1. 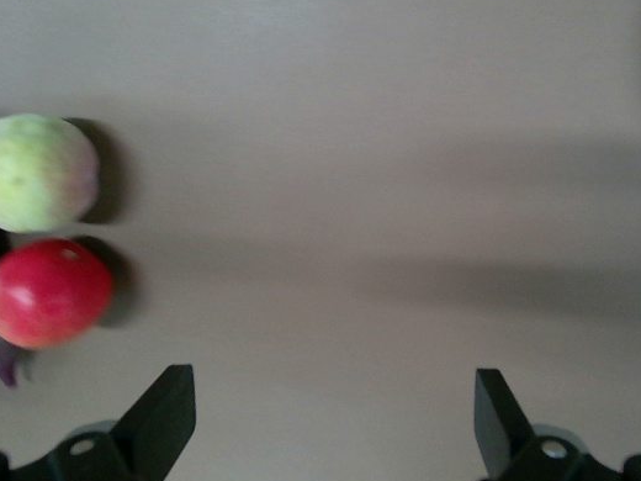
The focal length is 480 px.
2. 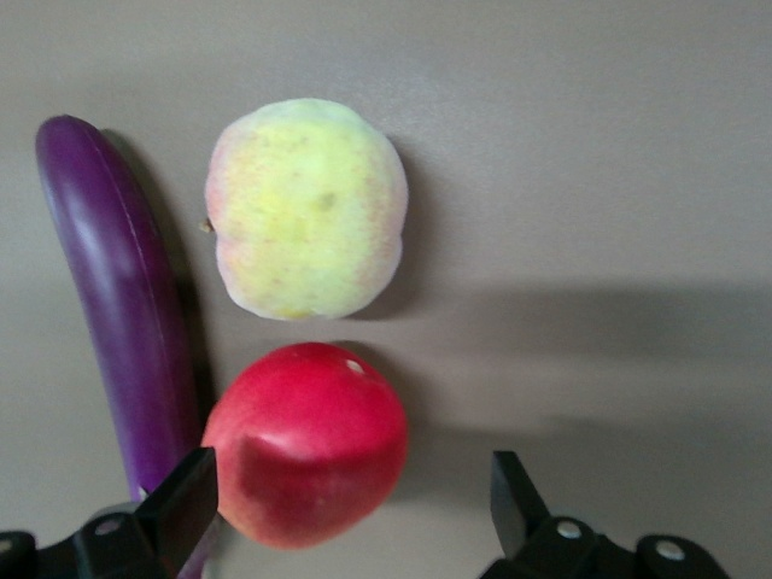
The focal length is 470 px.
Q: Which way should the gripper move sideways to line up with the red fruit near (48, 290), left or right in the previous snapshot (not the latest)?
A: left
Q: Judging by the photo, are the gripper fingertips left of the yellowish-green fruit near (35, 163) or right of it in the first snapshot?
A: right
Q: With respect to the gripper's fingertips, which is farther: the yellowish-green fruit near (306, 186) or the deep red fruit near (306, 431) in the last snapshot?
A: the yellowish-green fruit
